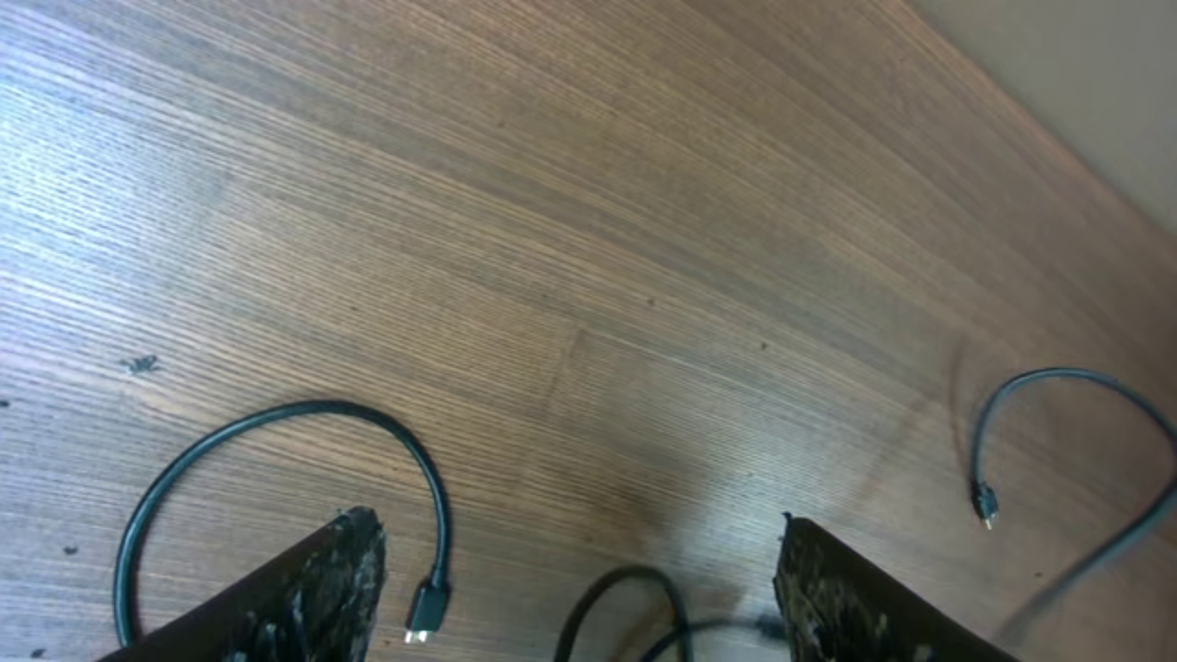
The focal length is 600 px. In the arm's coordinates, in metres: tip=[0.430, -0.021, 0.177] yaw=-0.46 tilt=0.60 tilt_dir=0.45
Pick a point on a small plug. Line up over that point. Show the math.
Small plug: at (982, 493)
Spot straight below the gripper: (423, 408)
Offset right in the image ≈ 0.396 m
Offset up in the image ≈ -0.077 m
Image right, in the arm's axes = (cos(yaw), sin(yaw)) = (cos(-0.46), sin(-0.46)) = (0.896, -0.444)
Image up, in the arm's axes = (-sin(yaw), cos(yaw)) = (0.444, 0.896)
Move = offset right * image right + offset up * image up = 0.396 * (0.896, -0.444) + (-0.077) * (0.444, 0.896) = (0.321, -0.245) m
Goal = tip + move = (0.430, -0.021) + (0.321, -0.245) = (0.751, -0.266) m
Length of the move = sqrt(0.321^2 + (-0.245)^2) = 0.404 m
Lined up already (within 0.02 m)? 0.404 >= 0.02, so no
